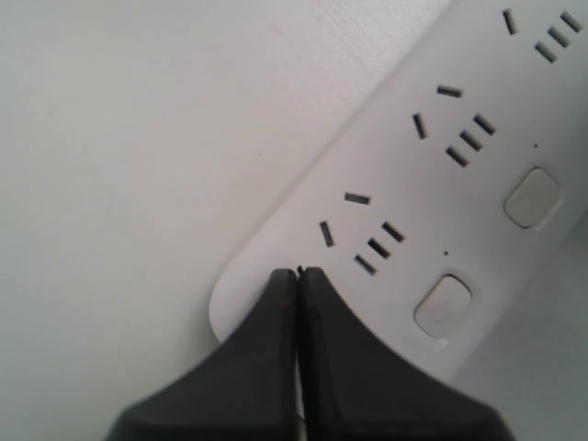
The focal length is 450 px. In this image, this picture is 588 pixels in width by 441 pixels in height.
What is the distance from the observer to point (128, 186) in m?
0.149

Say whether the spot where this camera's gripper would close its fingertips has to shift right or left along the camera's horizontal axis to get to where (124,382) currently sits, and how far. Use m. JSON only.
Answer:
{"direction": "left", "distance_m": 0.055}

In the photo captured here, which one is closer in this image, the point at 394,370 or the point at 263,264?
the point at 394,370

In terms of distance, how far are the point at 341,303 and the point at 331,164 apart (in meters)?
0.046

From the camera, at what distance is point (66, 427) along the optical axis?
0.467 feet

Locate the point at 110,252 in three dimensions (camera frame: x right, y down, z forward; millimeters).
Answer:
(-59, 17, 147)

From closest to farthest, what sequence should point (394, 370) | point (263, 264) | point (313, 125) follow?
point (394, 370) < point (263, 264) < point (313, 125)

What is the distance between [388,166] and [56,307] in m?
0.112

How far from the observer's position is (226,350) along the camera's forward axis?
3.04 inches

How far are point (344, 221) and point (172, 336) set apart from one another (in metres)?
0.069

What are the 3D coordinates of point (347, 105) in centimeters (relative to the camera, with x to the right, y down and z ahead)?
(1.9, -3.2, 15.3)

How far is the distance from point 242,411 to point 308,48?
12.7 centimetres

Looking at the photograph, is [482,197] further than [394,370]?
Yes

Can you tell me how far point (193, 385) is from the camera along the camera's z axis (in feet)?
0.211

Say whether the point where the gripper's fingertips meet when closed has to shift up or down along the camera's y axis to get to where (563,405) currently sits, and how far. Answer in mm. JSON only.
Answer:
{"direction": "down", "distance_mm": 35}

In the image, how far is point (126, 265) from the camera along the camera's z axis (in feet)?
0.482

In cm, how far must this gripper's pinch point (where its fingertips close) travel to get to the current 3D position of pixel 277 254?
1.9

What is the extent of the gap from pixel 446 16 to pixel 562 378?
4.82 inches

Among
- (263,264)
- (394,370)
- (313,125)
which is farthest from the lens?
(313,125)

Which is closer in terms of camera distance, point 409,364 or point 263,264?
point 409,364

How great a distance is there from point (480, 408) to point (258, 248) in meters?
0.076

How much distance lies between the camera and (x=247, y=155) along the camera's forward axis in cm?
15.1

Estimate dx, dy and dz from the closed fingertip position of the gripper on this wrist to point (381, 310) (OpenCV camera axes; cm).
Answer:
(2.3, -0.2, 0.3)

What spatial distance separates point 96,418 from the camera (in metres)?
0.143

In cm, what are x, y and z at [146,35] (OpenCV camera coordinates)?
(-4.8, -5.5, 15.1)

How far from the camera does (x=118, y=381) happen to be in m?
0.144

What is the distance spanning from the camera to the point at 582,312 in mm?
150
